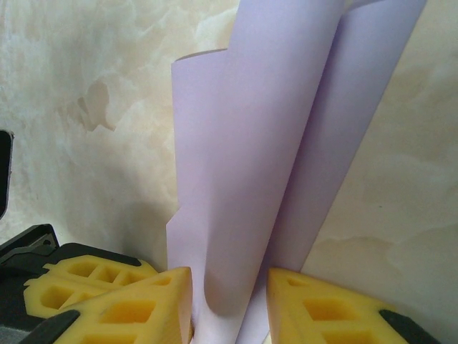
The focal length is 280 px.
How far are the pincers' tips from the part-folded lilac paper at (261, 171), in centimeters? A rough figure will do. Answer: 4 centimeters
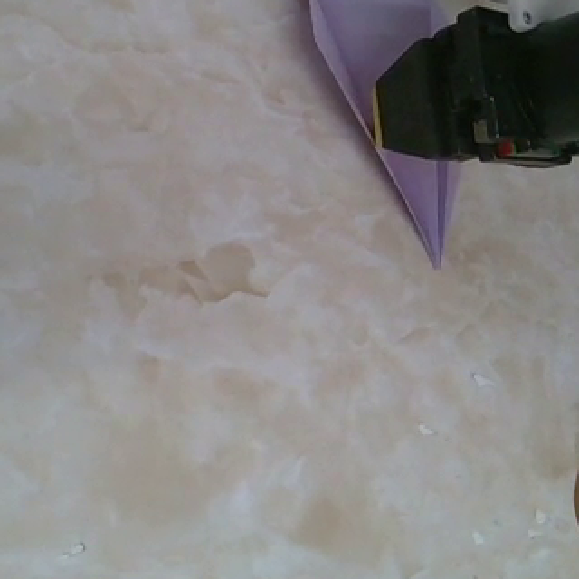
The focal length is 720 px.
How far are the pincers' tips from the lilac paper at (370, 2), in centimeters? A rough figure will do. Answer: 39 centimeters
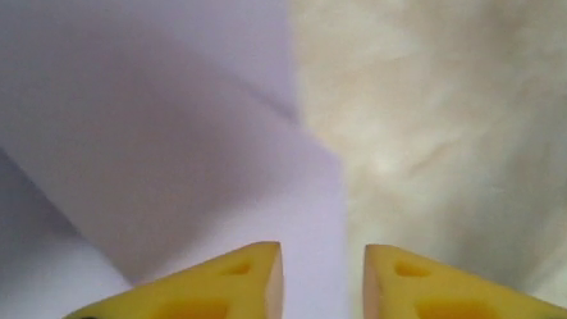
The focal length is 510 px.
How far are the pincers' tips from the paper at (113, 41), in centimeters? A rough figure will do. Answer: 6 centimeters
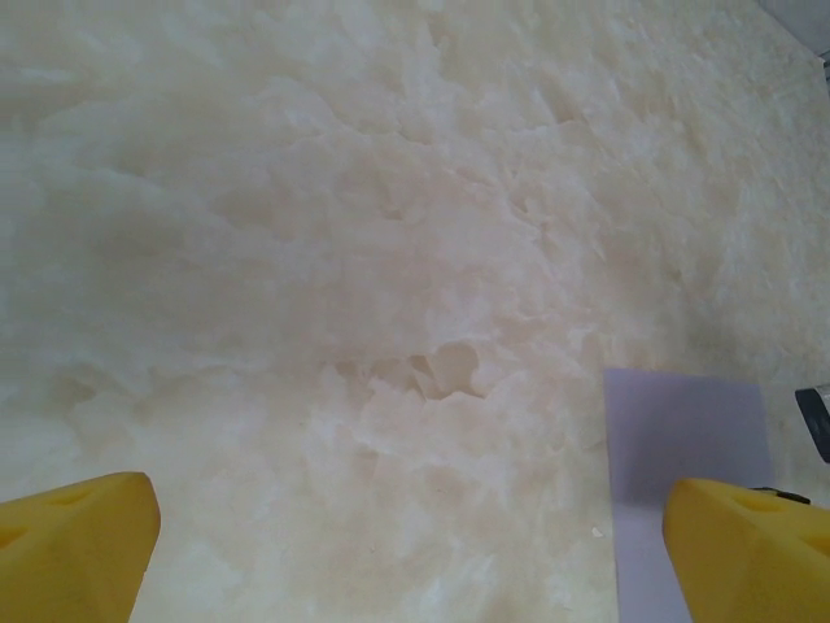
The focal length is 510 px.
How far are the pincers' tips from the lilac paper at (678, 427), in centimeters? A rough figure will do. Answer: 30 centimeters
